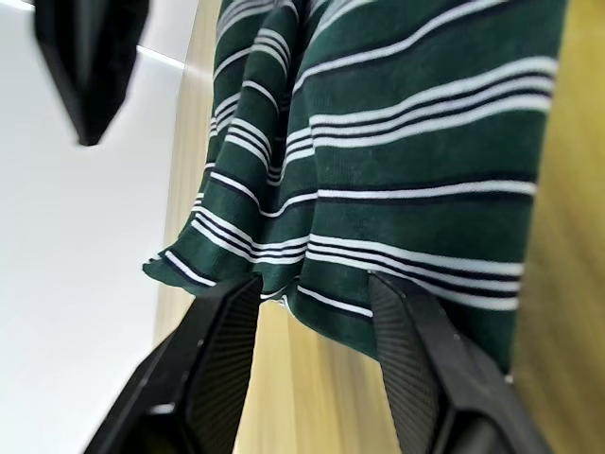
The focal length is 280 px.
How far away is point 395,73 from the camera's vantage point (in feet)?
0.293

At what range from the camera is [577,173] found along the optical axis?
0.071m

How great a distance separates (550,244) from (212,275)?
0.126m

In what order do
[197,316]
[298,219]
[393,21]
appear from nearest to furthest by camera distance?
[197,316] < [393,21] < [298,219]

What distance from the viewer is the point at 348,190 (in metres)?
0.104

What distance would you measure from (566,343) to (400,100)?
0.079 m

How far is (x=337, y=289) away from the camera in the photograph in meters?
0.112

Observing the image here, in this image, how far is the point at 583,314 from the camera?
0.222 feet

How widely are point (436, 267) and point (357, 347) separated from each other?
4.5 centimetres

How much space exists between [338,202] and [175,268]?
0.277ft

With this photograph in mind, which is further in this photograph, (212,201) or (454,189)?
(212,201)

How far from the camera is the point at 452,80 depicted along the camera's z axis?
0.251 feet

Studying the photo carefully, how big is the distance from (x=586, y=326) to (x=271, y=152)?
0.450ft

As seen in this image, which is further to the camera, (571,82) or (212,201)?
(212,201)

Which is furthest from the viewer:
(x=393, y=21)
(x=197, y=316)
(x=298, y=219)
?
(x=298, y=219)

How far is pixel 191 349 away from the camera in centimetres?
6.0

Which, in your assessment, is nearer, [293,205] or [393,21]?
[393,21]

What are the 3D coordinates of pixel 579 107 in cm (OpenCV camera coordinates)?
(7.0, -3.5, 7.2)

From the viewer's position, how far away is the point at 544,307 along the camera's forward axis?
0.241ft

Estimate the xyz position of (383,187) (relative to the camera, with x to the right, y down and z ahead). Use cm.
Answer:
(2.5, -1.9, 9.4)

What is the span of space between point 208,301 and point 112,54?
9.7 centimetres

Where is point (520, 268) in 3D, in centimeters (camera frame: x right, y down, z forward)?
(5.4, 0.5, 7.2)

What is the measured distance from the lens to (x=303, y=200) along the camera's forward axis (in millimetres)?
130
